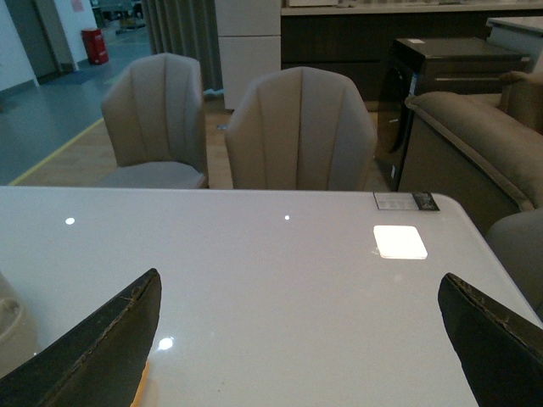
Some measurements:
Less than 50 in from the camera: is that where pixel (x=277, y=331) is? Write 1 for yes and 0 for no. 1
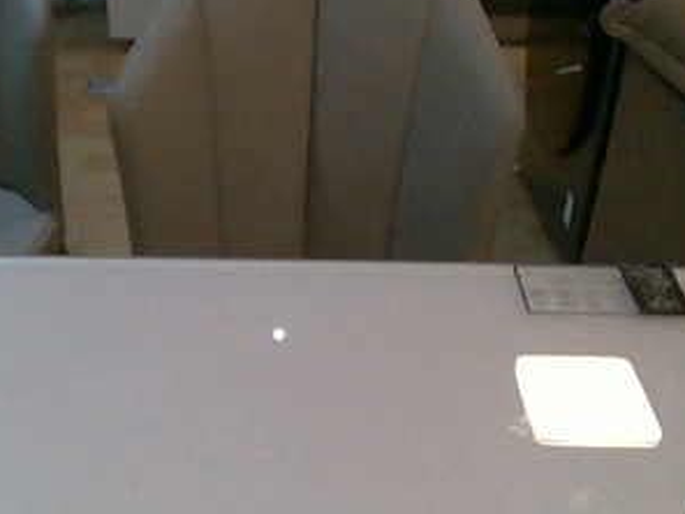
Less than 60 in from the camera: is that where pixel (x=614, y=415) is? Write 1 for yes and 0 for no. 1
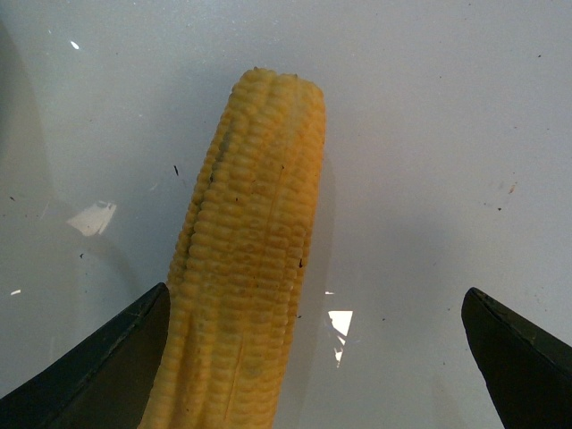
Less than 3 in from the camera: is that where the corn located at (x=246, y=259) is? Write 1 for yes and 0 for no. 0
